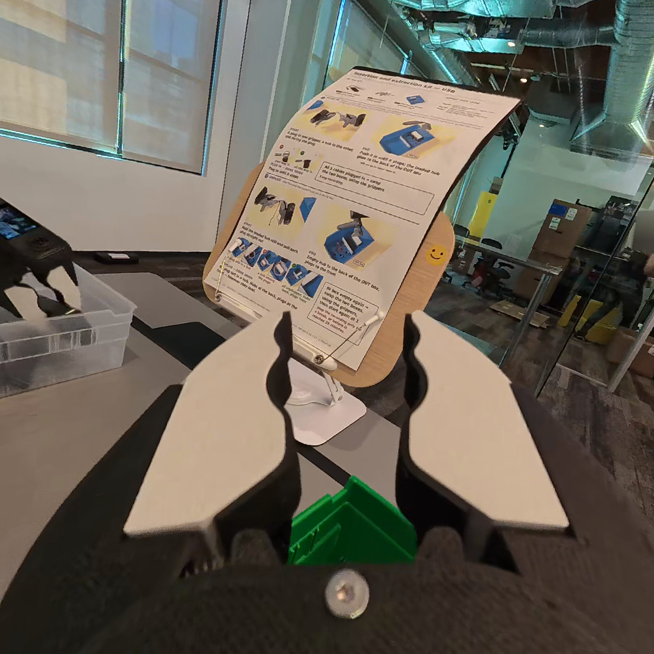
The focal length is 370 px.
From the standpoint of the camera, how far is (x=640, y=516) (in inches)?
2.35

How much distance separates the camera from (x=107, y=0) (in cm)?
252.3

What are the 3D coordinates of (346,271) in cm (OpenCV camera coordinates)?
(2.8, -6.9, 47.1)

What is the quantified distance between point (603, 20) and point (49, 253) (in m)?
4.624

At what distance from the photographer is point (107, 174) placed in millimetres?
2865

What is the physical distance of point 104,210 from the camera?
2954 mm

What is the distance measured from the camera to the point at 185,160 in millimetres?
3335

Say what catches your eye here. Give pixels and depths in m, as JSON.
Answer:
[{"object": "green bin", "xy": [350, 524], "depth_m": 0.338}, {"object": "wooden stand", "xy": [385, 350], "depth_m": 0.432}]

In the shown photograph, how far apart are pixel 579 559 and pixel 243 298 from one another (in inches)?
20.15

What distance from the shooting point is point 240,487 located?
69mm

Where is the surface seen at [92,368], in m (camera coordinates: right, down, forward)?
(-0.322, 0.060, 0.542)

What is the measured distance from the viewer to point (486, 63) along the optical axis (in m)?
4.881

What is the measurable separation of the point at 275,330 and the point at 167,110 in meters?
3.610

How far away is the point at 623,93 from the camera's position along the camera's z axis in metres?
4.080

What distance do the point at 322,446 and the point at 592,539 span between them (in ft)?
1.586
